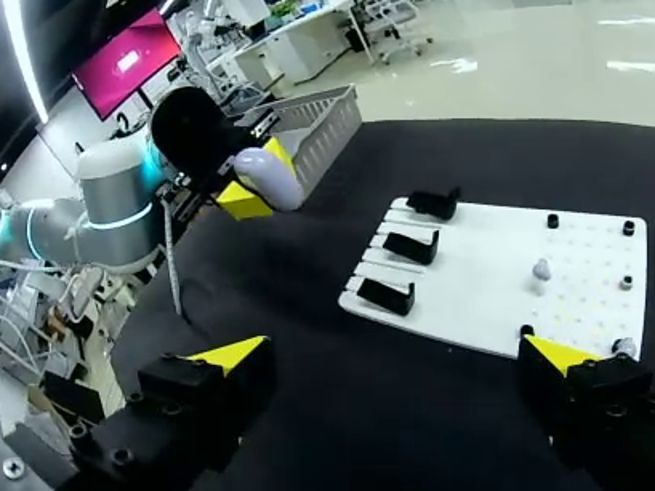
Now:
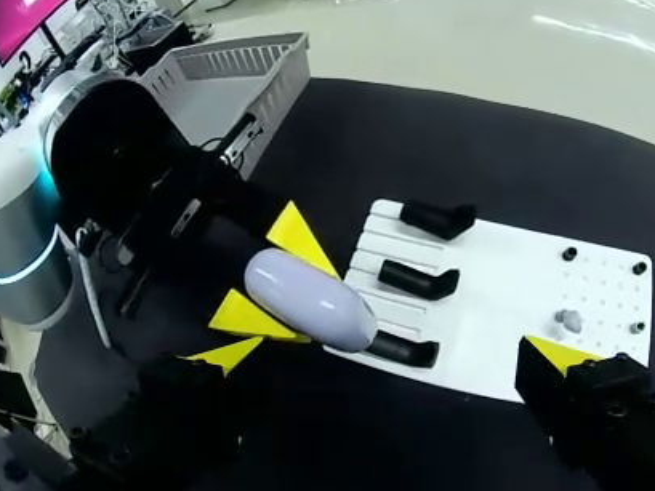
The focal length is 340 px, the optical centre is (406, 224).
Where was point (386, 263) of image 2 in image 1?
[390, 235]
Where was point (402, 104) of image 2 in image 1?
[429, 132]
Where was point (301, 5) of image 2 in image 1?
[381, 74]
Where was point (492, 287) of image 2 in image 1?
[480, 253]
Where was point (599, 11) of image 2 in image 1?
out of view
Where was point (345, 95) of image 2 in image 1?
[387, 131]
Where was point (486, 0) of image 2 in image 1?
[550, 50]
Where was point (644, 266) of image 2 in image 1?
[635, 227]
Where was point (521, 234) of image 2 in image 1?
[510, 211]
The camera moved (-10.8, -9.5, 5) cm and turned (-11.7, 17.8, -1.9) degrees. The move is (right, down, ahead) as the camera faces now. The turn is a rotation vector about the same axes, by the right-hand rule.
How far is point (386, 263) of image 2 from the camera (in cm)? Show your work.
In image 1: (390, 235)
Lens distortion: small
Corrected for the turn = (390, 235) rotated by (11.7, -17.8, 1.9) degrees = (278, 160)
Disparity in x = 278 - 386 = -108 px
Pixels from centre = 278 - 406 = -128 px
Depth = (focal length * move right - pixels from centre * move ahead) / disparity = (340 * (-10.8) - (-128) * 5) / (-108) = (-3672 - (-640)) / (-108) = -3032 / (-108) = 28.1 cm
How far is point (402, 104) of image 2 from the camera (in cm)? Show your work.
In image 1: (429, 132)
Lens distortion: small
Corrected for the turn = (429, 132) rotated by (11.7, -17.8, 1.9) degrees = (323, 47)
Disparity in x = 323 - 402 = -79 px
Pixels from centre = 323 - 406 = -83 px
Depth = (focal length * move right - pixels from centre * move ahead) / disparity = (340 * (-10.8) - (-83) * 5) / (-79) = (-3672 - (-415)) / (-79) = -3257 / (-79) = 41.2 cm
